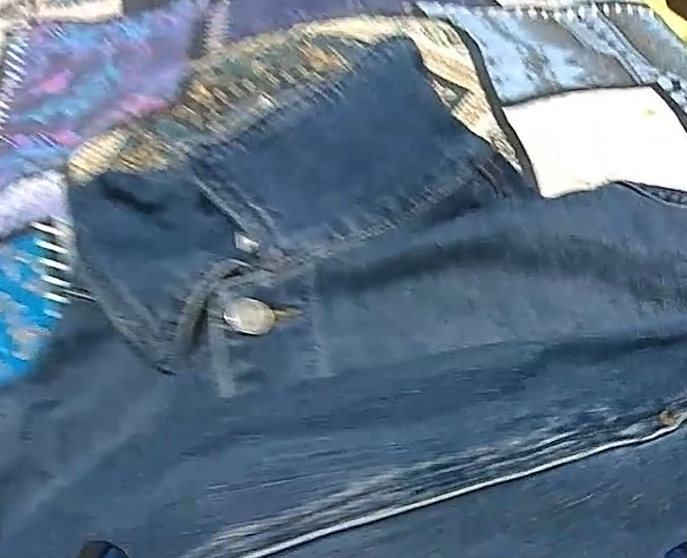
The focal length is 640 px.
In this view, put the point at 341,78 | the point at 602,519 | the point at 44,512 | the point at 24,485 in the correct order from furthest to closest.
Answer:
the point at 341,78
the point at 24,485
the point at 44,512
the point at 602,519

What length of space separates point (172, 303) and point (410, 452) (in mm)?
125

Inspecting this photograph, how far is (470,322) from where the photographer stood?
24.5 cm

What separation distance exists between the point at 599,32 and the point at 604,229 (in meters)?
0.228

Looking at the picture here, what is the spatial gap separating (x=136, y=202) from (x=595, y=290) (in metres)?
0.216

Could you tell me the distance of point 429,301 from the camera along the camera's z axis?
255 mm

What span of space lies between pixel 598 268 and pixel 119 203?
0.224 meters

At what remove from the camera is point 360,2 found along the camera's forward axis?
1.391ft

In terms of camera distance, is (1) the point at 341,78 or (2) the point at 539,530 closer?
(2) the point at 539,530

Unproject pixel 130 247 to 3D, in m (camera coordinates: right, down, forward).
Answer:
(-0.099, -0.017, 0.286)

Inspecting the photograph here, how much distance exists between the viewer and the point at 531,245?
0.256 metres

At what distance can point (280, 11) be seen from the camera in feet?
1.395

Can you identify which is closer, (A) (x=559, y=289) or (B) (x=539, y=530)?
(B) (x=539, y=530)

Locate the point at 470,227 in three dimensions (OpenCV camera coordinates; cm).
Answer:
(5.3, -2.2, 26.3)

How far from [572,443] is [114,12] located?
22.28 inches

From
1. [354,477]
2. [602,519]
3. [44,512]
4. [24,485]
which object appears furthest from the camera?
[24,485]

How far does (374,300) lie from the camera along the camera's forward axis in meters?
0.261

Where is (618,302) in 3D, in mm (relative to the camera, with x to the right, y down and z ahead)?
(109, 7, 239)

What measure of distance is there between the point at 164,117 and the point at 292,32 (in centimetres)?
9.7

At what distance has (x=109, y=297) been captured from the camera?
0.276 meters

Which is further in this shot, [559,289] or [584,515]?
[559,289]

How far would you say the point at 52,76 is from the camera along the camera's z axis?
0.501 m

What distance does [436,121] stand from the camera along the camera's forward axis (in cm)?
28.1
